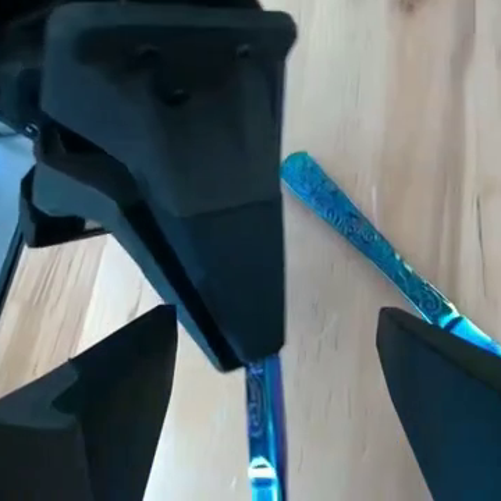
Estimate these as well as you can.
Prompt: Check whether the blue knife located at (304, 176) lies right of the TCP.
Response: yes

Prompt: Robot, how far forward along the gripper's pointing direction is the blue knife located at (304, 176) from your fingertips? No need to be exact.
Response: 0.13 m

